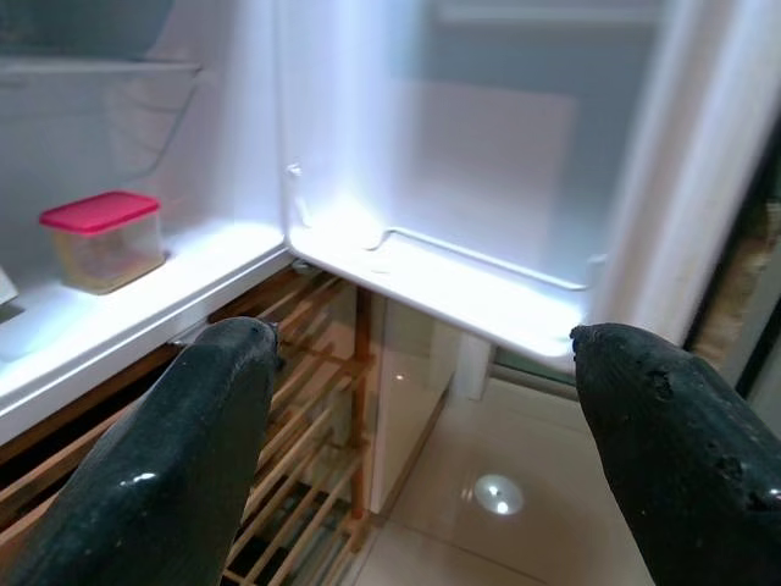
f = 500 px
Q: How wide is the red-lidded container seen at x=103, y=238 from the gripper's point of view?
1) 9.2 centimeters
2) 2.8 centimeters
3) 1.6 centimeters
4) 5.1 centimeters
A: 1) 9.2 centimeters
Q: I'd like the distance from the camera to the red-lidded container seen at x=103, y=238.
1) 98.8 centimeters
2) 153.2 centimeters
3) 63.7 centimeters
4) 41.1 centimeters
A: 4) 41.1 centimeters
